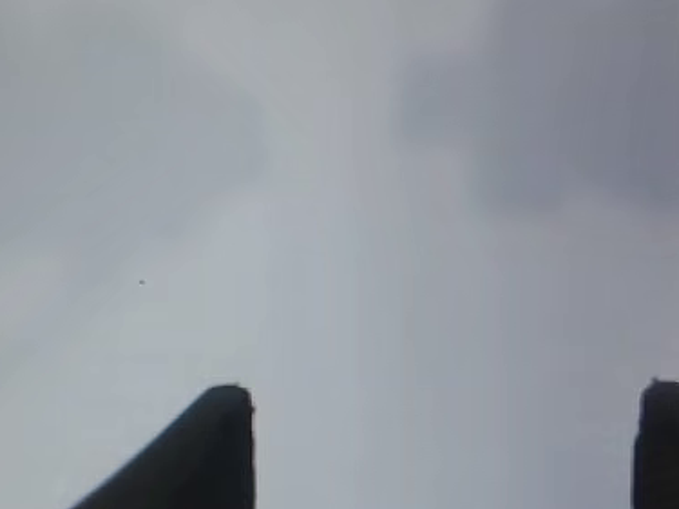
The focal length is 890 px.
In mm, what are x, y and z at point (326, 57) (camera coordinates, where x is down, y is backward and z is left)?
(-55, -249, 4)

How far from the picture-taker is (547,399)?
10.08 inches

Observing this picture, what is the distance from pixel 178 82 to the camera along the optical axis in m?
0.251

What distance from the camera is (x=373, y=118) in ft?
0.820

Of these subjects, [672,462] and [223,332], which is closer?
[672,462]

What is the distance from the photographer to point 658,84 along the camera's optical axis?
247 millimetres

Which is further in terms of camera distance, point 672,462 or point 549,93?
point 549,93

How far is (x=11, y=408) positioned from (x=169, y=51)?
4.23 inches

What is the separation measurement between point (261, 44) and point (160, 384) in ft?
0.325

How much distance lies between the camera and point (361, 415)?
0.258 meters

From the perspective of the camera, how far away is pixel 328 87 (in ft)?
0.819

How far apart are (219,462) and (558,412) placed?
17.2 cm

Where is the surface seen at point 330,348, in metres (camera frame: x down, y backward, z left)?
(0.027, -0.256, 0.002)

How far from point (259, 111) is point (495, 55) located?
68 millimetres

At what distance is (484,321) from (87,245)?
11.3 cm

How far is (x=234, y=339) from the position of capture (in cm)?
25.7

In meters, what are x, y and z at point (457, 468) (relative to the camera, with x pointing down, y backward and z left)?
(0.062, -0.259, -0.034)

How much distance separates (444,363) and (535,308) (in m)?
0.030

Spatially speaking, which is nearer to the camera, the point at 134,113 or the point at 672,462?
the point at 672,462

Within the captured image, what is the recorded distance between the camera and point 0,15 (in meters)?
0.250

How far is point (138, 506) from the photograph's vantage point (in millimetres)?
90
